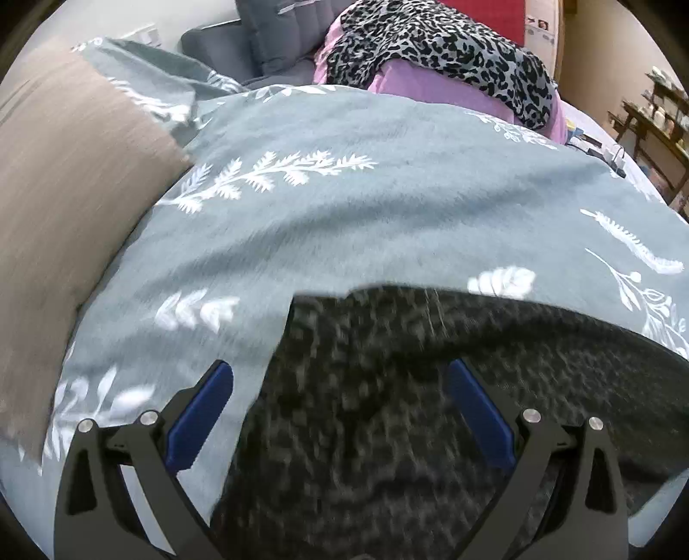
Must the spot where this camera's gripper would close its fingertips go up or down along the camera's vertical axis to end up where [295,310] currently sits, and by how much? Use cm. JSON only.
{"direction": "up", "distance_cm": 2.1}

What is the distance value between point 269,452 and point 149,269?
0.622 feet

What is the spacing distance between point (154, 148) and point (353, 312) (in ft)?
1.02

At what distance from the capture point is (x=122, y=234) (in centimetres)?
21.3

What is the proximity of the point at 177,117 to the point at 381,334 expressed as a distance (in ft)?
1.48

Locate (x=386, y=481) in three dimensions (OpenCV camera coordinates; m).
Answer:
(0.021, 0.091, 0.097)

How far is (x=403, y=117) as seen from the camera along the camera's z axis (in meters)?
0.30

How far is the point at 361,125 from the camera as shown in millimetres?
294

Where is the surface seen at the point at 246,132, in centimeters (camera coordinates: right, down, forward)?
(-13.1, -20.9, 30.6)

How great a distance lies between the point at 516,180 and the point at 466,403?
0.26 m

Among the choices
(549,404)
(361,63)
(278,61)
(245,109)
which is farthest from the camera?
(278,61)

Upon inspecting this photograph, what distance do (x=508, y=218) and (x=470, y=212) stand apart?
0.04 meters

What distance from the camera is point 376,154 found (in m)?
0.25

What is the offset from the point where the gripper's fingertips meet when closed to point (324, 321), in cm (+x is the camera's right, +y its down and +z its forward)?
(-0.8, -1.6, 0.3)

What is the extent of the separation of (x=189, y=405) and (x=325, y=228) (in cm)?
16.2

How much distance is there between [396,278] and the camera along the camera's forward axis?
0.18 m

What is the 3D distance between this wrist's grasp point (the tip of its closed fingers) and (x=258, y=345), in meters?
0.06

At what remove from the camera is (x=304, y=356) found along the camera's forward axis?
0.414 feet

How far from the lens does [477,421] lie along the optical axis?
0.253 ft

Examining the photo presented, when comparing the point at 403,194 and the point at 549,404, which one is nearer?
the point at 549,404

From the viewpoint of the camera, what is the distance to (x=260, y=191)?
0.24m

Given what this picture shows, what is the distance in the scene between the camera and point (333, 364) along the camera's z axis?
0.408 ft

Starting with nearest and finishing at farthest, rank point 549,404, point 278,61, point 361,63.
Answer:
point 549,404
point 361,63
point 278,61

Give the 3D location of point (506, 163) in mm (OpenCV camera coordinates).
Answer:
(188, -139, 238)

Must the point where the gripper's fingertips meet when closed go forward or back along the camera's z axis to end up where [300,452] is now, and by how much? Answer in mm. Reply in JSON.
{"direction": "back", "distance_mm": 26}
